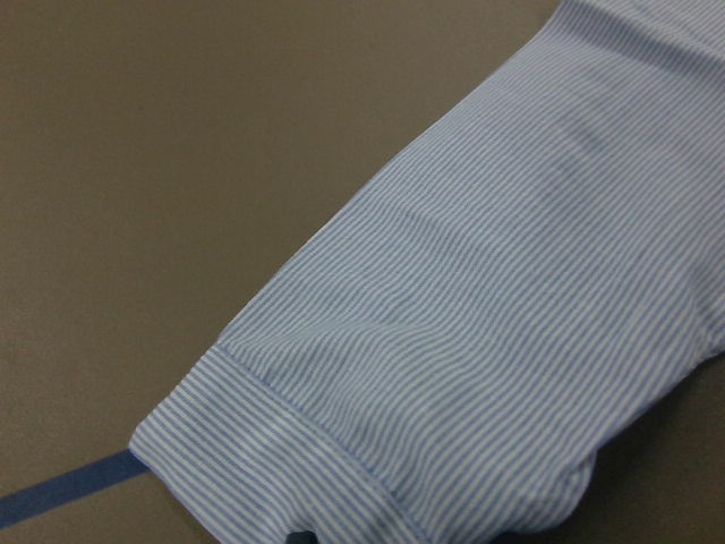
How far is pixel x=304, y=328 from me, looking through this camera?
18.9 centimetres
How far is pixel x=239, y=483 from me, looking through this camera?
16.6 centimetres
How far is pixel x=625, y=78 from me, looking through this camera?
24.1 centimetres
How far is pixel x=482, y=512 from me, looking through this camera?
14.7 centimetres
